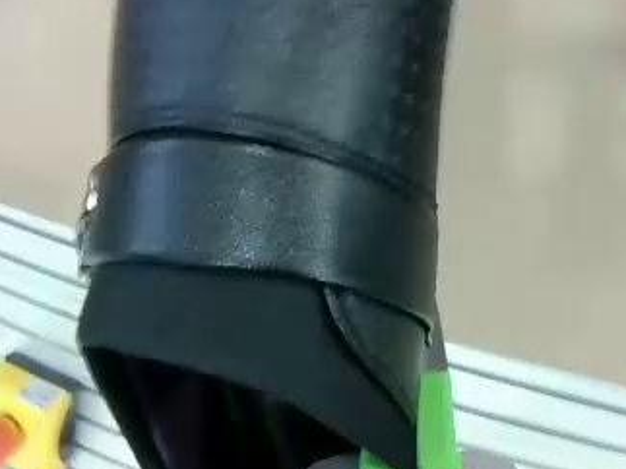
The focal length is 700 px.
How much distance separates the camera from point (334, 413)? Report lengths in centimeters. 11 centimeters
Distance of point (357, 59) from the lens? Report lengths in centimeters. 11 centimeters
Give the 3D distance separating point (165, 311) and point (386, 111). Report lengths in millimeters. 49 millimeters
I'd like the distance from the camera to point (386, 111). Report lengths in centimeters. 12 centimeters
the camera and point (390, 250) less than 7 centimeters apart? no
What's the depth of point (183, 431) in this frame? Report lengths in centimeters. 15 centimeters
